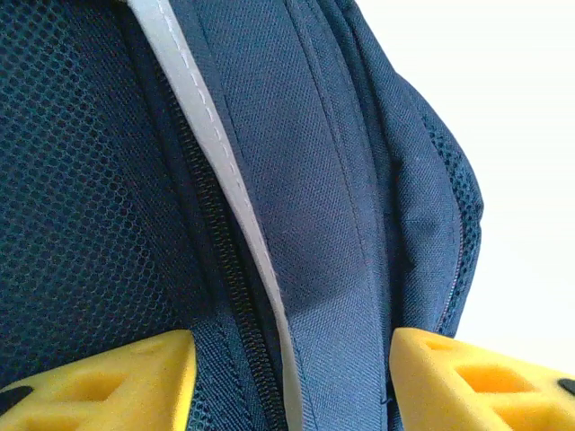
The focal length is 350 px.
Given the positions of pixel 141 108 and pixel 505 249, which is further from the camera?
pixel 505 249

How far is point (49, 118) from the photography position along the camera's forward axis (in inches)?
2.75

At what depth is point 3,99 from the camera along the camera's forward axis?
66 mm

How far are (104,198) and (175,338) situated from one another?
3.6 centimetres

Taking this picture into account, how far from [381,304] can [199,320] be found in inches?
2.17

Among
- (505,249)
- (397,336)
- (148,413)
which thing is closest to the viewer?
(148,413)

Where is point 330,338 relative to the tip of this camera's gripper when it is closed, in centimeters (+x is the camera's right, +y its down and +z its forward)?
(0.9, -0.4, -0.6)

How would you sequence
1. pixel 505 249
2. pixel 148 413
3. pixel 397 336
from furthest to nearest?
pixel 505 249
pixel 397 336
pixel 148 413

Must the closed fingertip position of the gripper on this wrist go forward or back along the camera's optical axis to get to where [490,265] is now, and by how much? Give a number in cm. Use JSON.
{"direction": "forward", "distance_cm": 22.9}

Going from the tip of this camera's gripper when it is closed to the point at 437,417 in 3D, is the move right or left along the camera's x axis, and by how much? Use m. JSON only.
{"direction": "right", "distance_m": 0.027}

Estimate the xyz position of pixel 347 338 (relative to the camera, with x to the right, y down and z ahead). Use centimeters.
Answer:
(1.5, 3.2, 9.1)

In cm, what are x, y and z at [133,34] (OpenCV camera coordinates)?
(-3.2, -3.8, 7.3)

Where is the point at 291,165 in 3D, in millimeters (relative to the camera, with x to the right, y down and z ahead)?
(1, -11, 82)

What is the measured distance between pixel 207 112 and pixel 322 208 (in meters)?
0.035

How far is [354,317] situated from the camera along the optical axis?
0.301ft

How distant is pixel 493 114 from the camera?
31.5cm

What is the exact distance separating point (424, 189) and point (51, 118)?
0.100 meters

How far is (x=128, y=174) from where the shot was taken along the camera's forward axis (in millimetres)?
76

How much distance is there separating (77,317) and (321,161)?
65mm

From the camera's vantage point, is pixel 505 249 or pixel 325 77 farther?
pixel 505 249

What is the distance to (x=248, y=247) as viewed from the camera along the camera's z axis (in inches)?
3.18

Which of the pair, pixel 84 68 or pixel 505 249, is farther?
pixel 505 249

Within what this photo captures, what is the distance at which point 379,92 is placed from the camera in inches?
4.19

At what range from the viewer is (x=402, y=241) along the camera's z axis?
0.367 feet

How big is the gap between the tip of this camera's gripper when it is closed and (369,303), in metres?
0.023

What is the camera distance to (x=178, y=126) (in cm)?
7.6

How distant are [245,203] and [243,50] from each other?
3.3cm
